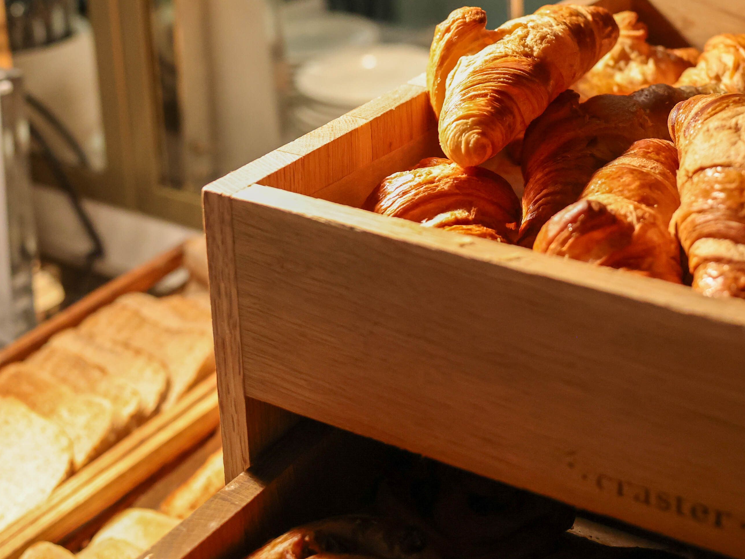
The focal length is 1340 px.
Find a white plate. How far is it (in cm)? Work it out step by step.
Position in the image: (359, 74)
Endpoints: (296, 87), (428, 57)
Apparent size = √((428 − 296)² + (87 − 57)²) = 135 px
Actual size ≈ 13.1 cm
Depth = focal length × actual size / apparent size = 1340 × 13.1 / 135 = 130.0 cm
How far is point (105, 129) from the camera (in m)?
1.208
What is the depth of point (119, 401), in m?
0.866
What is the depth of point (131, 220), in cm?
121.2
